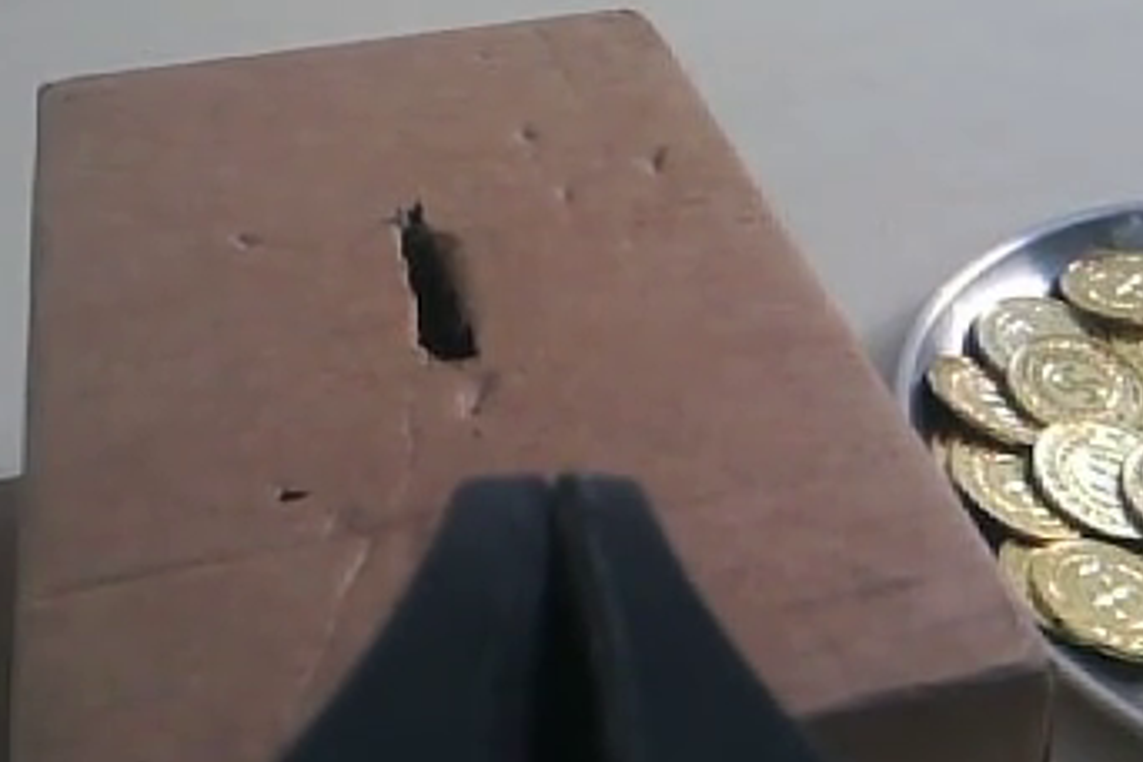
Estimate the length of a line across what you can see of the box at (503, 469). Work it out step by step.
Actual span ≈ 13.5 cm
Opposite edges: (20, 491), (922, 450)
Span in pixels = sqrt((922 - 20)^2 + (491 - 450)^2) = 903 px
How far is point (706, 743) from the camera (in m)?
0.08
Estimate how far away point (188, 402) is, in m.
0.26
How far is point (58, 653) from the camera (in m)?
0.22
